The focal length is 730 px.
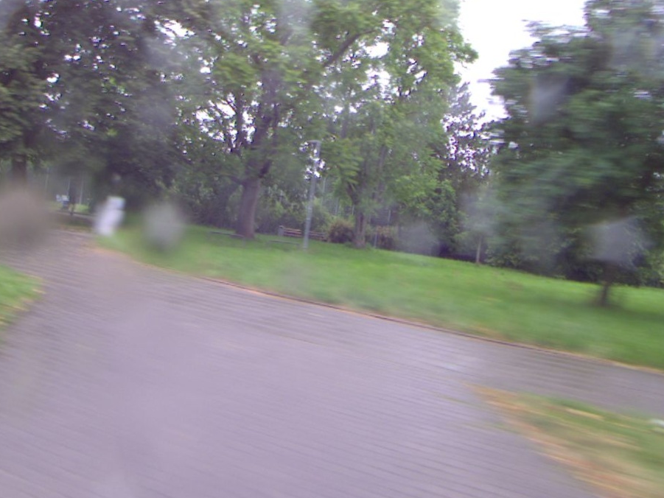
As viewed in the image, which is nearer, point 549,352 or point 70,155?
point 549,352

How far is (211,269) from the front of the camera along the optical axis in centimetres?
1280

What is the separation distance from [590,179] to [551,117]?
2.26 metres

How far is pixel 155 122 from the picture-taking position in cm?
2895

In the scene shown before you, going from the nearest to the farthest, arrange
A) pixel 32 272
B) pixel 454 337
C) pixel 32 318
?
pixel 32 318 < pixel 454 337 < pixel 32 272

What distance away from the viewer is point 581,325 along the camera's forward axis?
10.7m

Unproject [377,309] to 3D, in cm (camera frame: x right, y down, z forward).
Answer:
(60, 79, 1020)

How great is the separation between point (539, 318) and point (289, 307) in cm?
385

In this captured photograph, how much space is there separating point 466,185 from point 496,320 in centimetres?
5817

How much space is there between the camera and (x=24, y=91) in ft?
67.5

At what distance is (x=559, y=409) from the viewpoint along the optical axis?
19.6ft

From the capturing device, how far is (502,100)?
613 inches

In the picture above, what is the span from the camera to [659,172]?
15050 millimetres

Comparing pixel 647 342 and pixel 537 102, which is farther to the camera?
pixel 537 102

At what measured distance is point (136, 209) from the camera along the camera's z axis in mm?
43265

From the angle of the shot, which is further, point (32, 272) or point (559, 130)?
point (559, 130)

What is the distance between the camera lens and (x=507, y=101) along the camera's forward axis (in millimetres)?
15947

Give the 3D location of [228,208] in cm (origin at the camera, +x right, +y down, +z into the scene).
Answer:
(-772, -289, 5303)

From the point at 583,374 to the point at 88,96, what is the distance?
18.9 metres

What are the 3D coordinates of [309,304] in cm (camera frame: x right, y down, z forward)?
(-36, 77, 1059)

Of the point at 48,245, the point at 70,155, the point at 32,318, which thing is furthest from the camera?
the point at 70,155

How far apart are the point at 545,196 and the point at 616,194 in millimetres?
1103

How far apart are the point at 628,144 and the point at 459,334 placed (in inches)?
245
